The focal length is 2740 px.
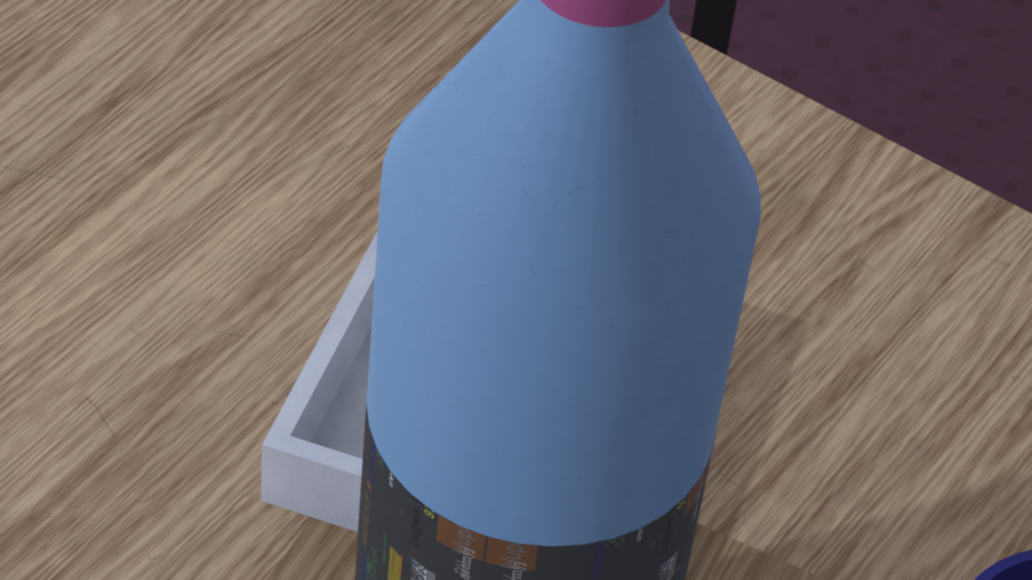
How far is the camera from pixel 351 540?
850 millimetres

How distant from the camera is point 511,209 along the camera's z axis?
1.955 ft

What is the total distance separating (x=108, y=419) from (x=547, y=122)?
32.7 cm

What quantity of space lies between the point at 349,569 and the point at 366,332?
9.4cm

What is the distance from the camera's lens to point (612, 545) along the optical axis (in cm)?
66.3

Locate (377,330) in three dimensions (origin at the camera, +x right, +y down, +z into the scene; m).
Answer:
(-0.033, 0.010, 0.651)

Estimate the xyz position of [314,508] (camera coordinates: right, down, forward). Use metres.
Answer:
(-0.062, 0.068, 0.851)

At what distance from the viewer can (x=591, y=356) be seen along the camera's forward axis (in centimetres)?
60.9

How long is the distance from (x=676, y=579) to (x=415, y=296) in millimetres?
128

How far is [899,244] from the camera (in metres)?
0.959

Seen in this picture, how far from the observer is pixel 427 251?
609mm

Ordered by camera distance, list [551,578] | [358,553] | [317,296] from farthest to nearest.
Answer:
[317,296] → [358,553] → [551,578]

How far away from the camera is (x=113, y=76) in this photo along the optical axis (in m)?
0.984

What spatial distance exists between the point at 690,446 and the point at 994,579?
0.115 meters

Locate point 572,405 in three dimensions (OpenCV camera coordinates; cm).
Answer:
(1.3, 2.6, 62.0)

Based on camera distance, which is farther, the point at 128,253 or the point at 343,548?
the point at 128,253

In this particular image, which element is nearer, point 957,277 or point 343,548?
point 343,548

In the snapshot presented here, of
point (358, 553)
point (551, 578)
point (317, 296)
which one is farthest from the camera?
point (317, 296)

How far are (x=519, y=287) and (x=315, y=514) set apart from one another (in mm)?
270

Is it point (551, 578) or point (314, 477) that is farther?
point (314, 477)

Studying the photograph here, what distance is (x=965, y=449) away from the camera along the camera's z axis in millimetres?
896

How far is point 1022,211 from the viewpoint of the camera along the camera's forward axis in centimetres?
97.5
